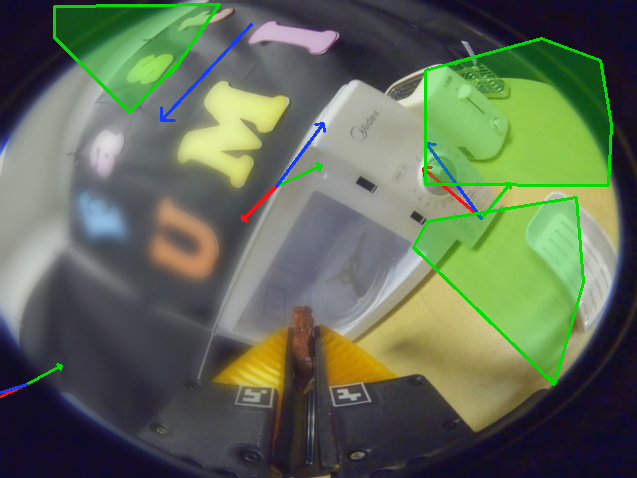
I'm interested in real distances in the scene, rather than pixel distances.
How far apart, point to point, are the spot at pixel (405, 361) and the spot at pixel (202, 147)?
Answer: 83 centimetres
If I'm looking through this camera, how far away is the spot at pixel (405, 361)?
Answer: 24 centimetres
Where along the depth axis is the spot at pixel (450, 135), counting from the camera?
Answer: 16 centimetres
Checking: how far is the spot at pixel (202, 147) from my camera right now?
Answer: 58 centimetres
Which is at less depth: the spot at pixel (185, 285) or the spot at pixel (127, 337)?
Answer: the spot at pixel (127, 337)
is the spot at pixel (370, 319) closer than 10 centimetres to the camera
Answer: no
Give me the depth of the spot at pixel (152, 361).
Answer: 51 centimetres
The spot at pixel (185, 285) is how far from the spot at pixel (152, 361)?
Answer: 44 centimetres
